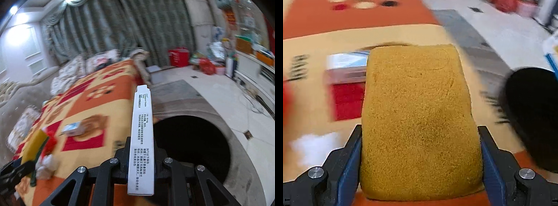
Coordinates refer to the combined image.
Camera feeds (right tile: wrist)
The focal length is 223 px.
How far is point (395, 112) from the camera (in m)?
0.113
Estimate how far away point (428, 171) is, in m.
0.098
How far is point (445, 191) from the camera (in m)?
0.094
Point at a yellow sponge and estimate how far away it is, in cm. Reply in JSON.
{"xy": [419, 119], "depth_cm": 11.1}
